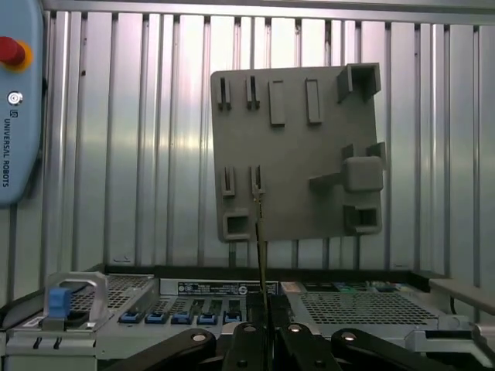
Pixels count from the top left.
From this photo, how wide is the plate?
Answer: 20 cm
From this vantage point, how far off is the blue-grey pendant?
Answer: 35 cm
